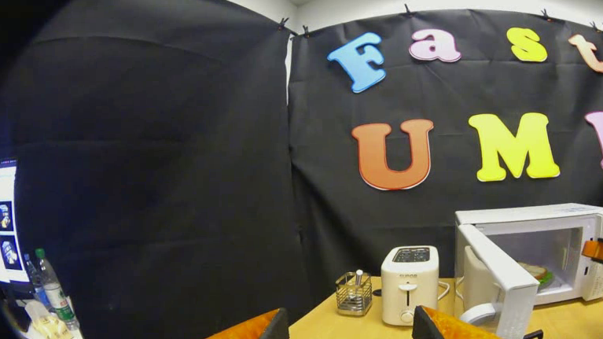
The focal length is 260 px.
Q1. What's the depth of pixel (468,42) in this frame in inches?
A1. 30.3

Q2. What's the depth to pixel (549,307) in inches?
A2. 9.3

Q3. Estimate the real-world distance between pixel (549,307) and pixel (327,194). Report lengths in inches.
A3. 32.4

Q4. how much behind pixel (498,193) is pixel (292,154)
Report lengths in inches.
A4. 15.0

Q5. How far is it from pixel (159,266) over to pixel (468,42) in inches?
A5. 56.8

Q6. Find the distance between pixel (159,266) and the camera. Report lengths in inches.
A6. 23.4

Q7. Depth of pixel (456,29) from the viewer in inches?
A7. 31.5

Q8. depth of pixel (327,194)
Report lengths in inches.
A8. 37.0

